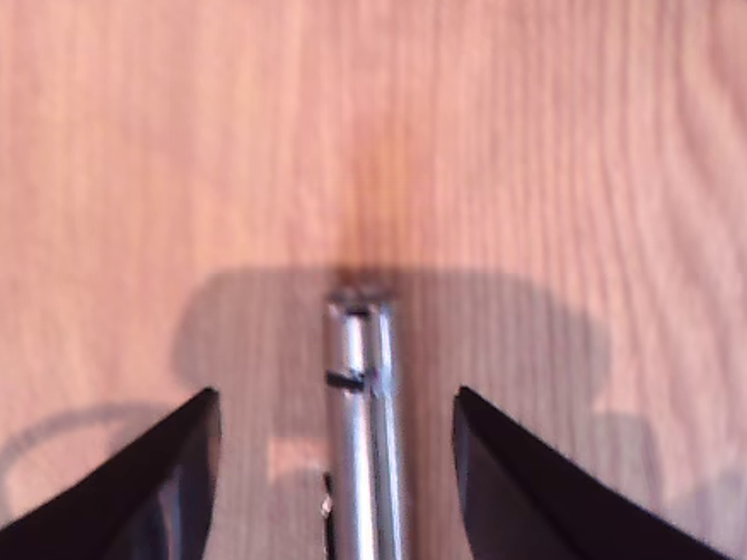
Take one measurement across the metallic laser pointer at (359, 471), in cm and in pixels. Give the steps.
Actual size ≈ 1.6 cm
Edges: (329, 472), (404, 471)
Size in pixels = √((404 − 329)² + (472 − 471)²) = 75 px
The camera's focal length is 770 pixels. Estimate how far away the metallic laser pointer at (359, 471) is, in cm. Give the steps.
Depth = focal length × actual size / size in pixels = 770 × 1.6 / 75 = 16.4 cm
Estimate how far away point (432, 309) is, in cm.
17.5
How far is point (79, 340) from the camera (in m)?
0.165
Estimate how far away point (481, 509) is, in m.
0.115
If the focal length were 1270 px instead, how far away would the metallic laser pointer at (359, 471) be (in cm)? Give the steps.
Depth = focal length × actual size / size in pixels = 1270 × 1.6 / 75 = 27.1 cm
